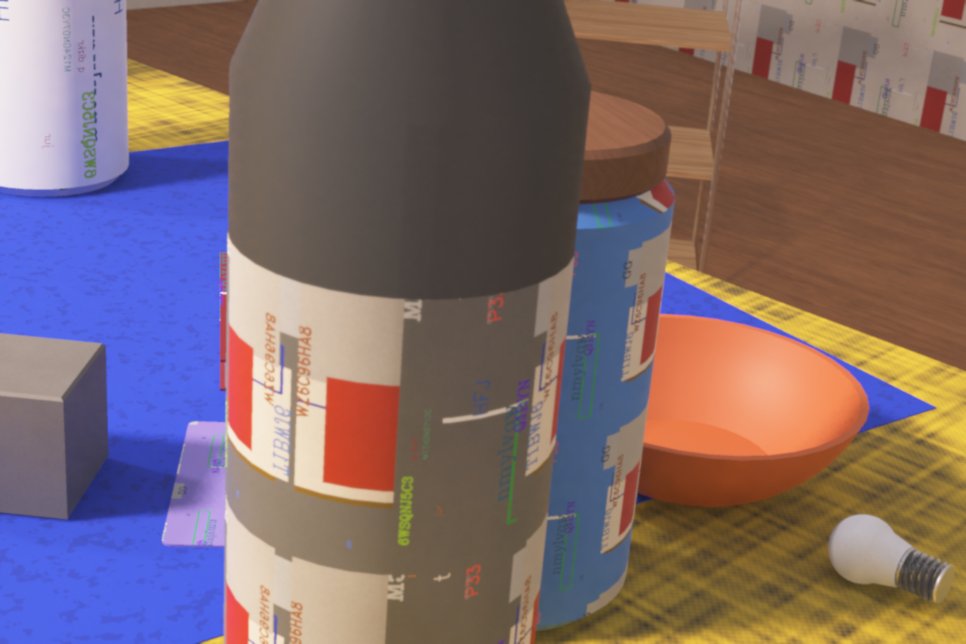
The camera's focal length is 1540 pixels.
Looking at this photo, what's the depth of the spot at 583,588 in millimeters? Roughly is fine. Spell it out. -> Four hundred fifty-seven millimetres.
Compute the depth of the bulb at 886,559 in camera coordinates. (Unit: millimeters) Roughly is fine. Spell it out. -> Four hundred eighty-nine millimetres.
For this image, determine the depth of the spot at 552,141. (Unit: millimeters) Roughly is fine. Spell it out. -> Three hundred six millimetres.
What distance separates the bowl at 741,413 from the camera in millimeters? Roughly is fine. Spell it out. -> Five hundred ninety-one millimetres.
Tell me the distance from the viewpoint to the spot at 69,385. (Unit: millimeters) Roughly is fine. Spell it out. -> Four hundred ninety-two millimetres.
